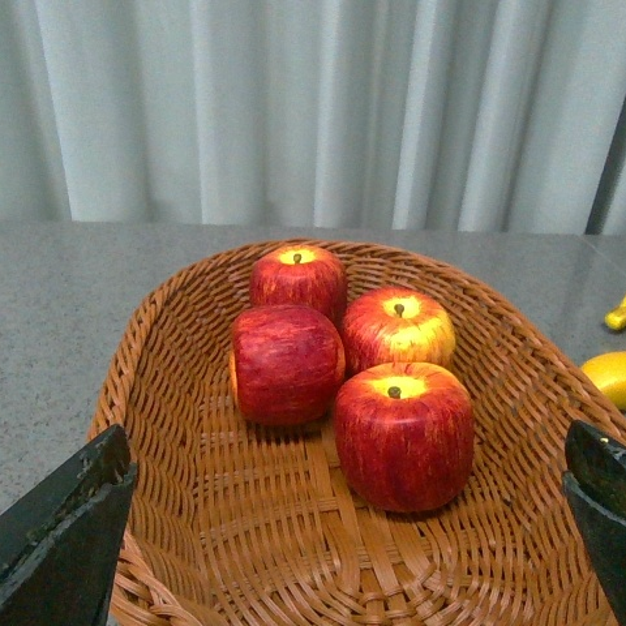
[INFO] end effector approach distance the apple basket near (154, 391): 0.147 metres
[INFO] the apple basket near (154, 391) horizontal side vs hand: Left
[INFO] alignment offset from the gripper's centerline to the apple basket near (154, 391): Left: 0.082 metres / down: 0.105 metres
